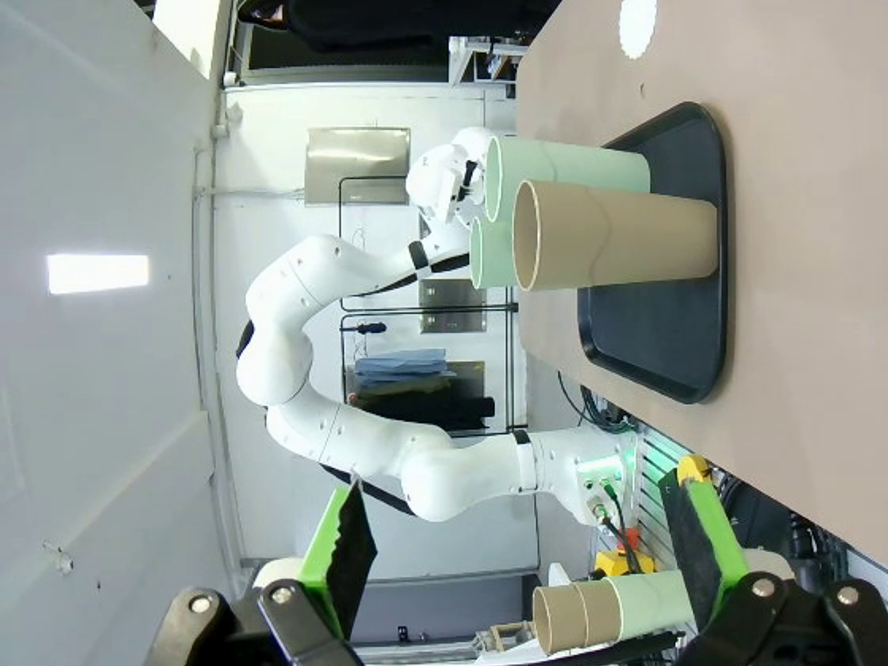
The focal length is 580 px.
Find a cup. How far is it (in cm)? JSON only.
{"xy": [582, 235], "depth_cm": 40.3}
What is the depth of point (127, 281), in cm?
269.7
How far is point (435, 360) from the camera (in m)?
4.464
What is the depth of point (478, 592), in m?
5.130
